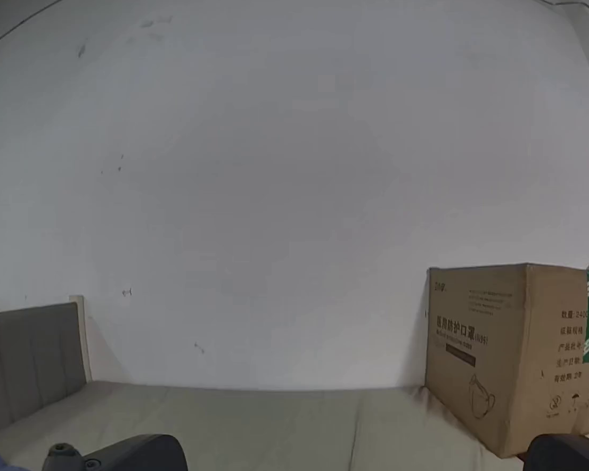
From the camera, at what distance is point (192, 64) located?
1.324 metres

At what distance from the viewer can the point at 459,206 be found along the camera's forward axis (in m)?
1.155

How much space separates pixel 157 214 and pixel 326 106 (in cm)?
83.1

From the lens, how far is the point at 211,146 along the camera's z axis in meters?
1.248

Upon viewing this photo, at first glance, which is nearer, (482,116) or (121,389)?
(121,389)

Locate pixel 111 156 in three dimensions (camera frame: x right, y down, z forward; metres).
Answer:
(-0.869, -0.404, 1.271)

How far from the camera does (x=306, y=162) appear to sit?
1.217m

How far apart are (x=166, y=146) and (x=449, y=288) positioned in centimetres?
127.9

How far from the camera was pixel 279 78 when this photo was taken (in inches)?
50.54

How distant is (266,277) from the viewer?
3.799 feet

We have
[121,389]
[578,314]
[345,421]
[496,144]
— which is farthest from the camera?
[496,144]

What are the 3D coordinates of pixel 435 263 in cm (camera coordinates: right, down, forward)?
(57.0, 10.2, 113.2)

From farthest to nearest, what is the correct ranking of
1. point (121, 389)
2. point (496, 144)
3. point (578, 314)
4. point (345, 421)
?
point (496, 144), point (121, 389), point (345, 421), point (578, 314)

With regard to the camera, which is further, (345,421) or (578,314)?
(345,421)

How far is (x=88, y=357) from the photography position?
113.1cm

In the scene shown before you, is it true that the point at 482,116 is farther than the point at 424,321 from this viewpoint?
Yes

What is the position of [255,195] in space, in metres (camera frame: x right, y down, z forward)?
(-0.157, -0.160, 1.207)

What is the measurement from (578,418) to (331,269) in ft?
3.249

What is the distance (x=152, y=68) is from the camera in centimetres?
133.8

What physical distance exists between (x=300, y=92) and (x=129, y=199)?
85.8cm

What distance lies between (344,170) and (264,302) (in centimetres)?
60.7

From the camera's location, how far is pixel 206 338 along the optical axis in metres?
1.131

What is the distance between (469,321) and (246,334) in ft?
2.655
